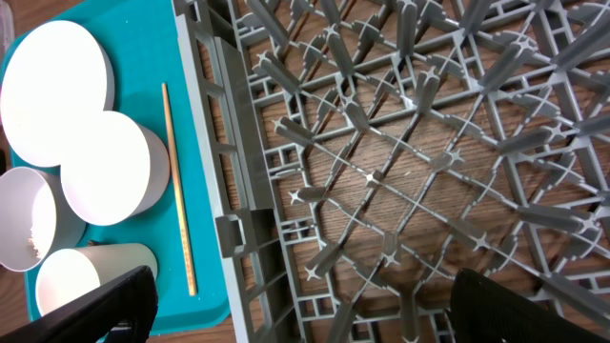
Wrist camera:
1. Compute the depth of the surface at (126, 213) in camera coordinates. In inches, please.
Approx. 12.2 in
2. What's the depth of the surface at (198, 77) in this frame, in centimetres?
Approx. 23.5 cm
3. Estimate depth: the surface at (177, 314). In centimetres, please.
Approx. 34.0 cm
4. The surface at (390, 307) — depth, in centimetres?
Approx. 27.4 cm
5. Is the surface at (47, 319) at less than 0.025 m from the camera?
No
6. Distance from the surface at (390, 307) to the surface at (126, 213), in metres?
Approx. 0.270 m
